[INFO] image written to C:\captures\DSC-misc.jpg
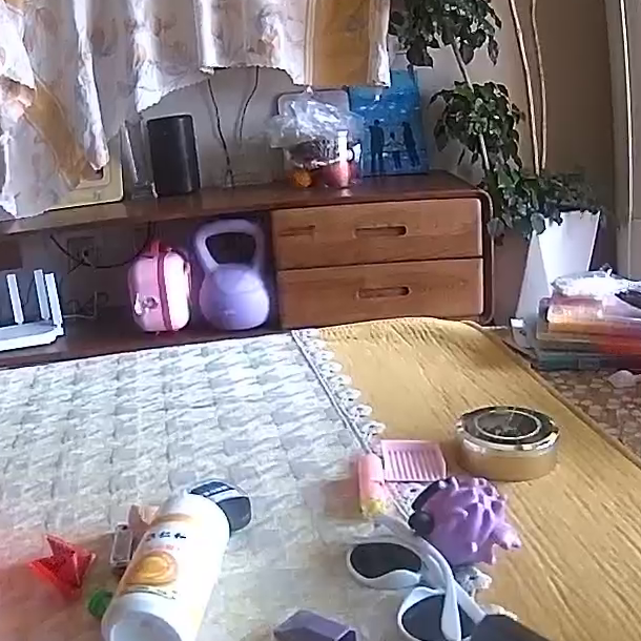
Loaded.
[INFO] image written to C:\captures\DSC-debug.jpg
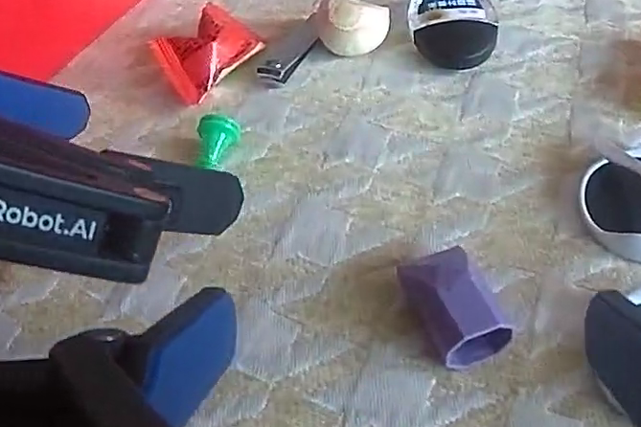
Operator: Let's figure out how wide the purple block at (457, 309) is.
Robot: 23 millimetres
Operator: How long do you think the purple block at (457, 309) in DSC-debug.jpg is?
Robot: 35 millimetres
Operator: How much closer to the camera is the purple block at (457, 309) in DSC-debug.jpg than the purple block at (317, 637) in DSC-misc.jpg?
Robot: 169 millimetres
